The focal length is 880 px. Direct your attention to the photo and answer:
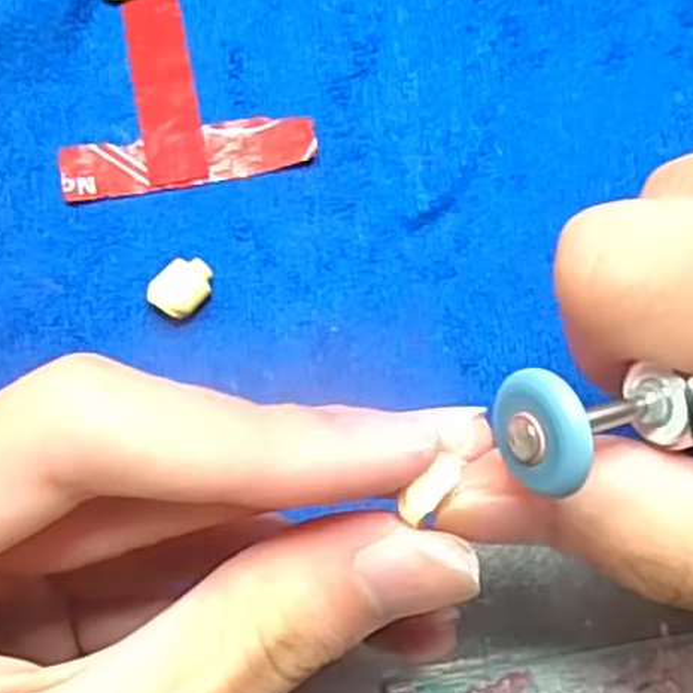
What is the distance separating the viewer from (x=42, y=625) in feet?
0.51

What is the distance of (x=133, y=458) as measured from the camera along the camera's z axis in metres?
0.10

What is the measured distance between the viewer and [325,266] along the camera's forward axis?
198 mm

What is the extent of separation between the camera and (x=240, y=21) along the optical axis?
21.4 centimetres

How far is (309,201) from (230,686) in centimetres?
11.6

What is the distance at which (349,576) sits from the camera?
0.12m

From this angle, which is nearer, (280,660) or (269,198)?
(280,660)

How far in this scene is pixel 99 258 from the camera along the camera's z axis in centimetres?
19.7

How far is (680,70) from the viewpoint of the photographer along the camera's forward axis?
0.21 metres

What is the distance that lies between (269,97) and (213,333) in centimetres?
5.9

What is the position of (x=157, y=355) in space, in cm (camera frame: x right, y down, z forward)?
(-4.2, 0.2, 19.2)

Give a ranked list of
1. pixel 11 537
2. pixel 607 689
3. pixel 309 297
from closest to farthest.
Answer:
pixel 11 537
pixel 607 689
pixel 309 297

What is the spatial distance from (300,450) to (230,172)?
111 mm

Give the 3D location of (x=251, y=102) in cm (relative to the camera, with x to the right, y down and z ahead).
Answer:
(-2.3, -5.8, 20.7)

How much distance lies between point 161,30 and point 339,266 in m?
0.07

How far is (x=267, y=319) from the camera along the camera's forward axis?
0.20 meters

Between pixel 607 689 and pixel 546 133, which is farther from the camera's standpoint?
pixel 546 133

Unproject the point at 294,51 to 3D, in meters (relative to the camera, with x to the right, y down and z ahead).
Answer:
(-0.013, -0.071, 0.212)

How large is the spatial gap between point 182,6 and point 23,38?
0.04 metres

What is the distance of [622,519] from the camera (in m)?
0.11

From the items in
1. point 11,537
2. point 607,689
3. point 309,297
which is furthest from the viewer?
point 309,297

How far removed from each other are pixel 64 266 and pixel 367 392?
74 millimetres

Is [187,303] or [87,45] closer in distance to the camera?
[187,303]
